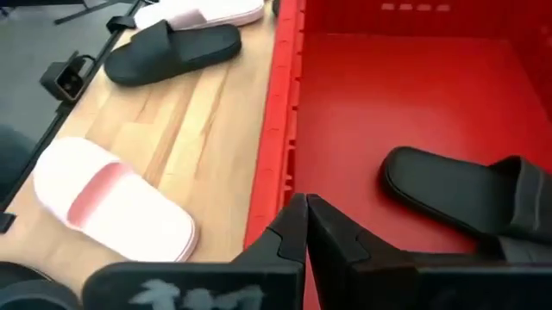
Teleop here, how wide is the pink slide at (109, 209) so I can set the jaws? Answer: around 9.1 centimeters
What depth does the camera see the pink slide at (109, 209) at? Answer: around 33.9 centimeters
